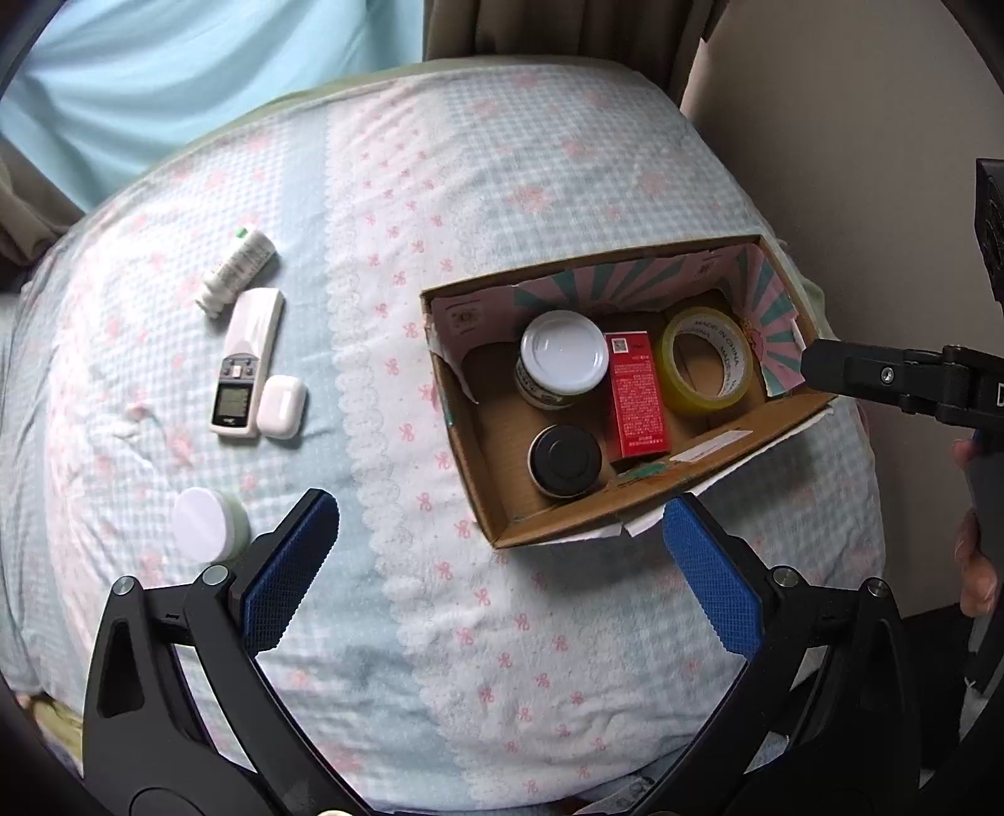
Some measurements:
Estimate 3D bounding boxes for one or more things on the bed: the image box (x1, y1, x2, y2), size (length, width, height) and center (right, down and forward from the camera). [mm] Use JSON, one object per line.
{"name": "white round container", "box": [515, 310, 609, 411], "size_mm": [74, 66, 53], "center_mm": [47, -33, 312]}
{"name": "white earbud case", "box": [257, 375, 306, 439], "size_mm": [56, 44, 15], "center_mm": [-202, 3, 316]}

